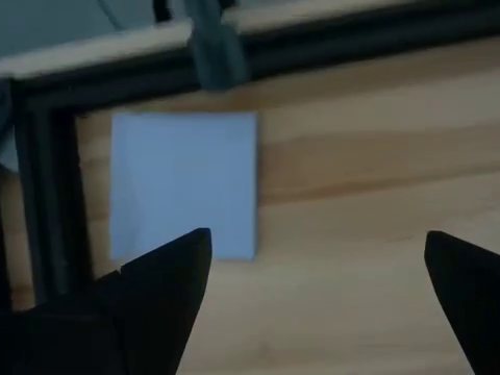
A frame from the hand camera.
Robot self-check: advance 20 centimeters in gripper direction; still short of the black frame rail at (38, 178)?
No
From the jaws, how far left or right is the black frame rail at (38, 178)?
Left by 5.6 inches
